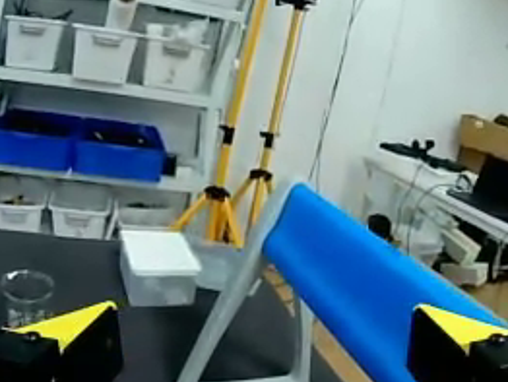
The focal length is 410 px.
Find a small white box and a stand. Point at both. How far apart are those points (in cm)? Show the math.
Small white box: pixel (158, 264), depth ≈ 56.1 cm
Stand: pixel (349, 287), depth ≈ 25.1 cm
Difference in the image plane ≈ 22.0 cm
Depth difference = 56.1 − 25.1 = 31.0 cm
Straight-line distance = √(difference in the image plane² + depth difference²) = √(22.0² + 31.0²) = 38.0 cm
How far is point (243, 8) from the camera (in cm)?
183.4
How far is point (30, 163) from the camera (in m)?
1.593
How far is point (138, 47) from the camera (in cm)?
173.2
